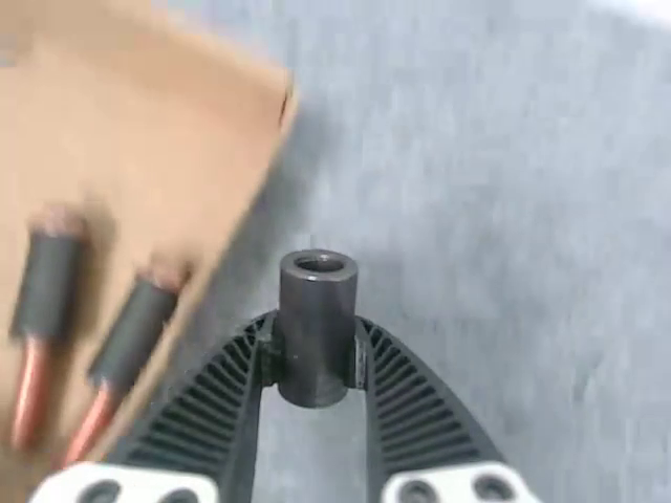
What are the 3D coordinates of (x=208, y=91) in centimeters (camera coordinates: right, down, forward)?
(-5.7, -6.7, 19.8)

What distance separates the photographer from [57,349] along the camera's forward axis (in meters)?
0.17

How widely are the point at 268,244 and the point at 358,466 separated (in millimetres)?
93

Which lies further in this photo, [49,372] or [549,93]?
[549,93]

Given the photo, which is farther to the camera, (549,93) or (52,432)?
(549,93)

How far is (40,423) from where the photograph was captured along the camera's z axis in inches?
6.34

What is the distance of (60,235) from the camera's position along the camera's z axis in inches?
6.53

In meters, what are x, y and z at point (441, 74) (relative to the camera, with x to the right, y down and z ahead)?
(0.052, -0.096, 0.256)

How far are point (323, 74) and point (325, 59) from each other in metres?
0.01

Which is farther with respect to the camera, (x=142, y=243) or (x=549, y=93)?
(x=549, y=93)

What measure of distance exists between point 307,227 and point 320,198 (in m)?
0.02

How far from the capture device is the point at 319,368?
0.11m

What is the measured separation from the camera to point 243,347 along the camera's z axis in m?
0.11

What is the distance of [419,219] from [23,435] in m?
0.17

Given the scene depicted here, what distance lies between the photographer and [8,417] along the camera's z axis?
162 millimetres

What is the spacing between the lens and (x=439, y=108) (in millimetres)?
248

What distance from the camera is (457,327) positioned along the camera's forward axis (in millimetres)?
203
